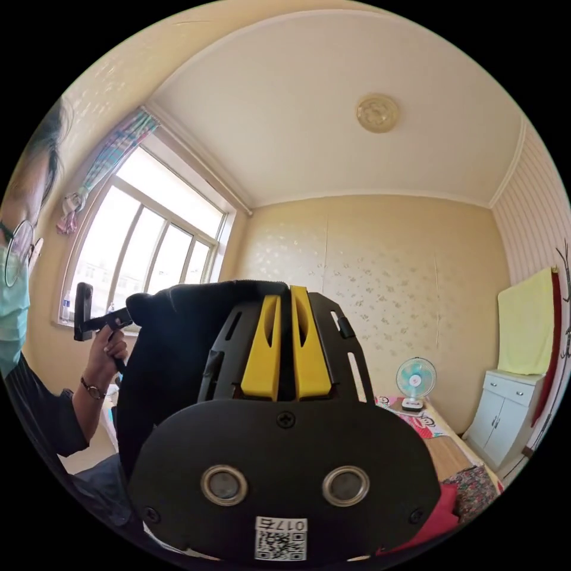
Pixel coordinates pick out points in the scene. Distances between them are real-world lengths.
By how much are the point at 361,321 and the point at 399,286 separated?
655 mm

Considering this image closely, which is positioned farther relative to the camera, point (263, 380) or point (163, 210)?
point (163, 210)

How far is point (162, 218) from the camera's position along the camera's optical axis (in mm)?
1723

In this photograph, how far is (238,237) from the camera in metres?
2.853

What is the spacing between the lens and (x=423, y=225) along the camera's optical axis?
1.768 meters

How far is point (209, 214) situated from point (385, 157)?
9.308 ft

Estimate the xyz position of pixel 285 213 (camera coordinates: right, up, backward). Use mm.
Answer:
(16, 1363, -2717)

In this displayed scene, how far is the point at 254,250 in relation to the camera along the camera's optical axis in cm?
277.1

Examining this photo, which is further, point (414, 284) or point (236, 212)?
point (236, 212)

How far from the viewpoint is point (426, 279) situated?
163.4 cm

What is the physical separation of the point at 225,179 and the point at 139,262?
72.58 inches

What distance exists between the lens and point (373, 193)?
2168mm

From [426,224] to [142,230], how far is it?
3.779 metres

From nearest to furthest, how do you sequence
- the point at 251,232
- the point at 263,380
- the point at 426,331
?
the point at 263,380
the point at 426,331
the point at 251,232

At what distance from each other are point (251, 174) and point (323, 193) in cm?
122.0

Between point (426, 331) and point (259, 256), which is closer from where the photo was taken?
point (426, 331)

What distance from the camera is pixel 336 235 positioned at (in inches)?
89.42

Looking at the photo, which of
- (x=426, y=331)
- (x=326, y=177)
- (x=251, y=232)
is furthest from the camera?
(x=251, y=232)

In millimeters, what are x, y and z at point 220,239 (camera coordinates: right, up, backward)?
(-1115, 911, -2711)

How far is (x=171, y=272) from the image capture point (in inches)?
75.48

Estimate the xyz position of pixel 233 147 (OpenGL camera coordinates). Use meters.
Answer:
(-0.695, 1.962, -1.694)

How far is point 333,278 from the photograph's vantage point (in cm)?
215.3

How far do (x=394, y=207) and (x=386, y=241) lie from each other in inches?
25.22
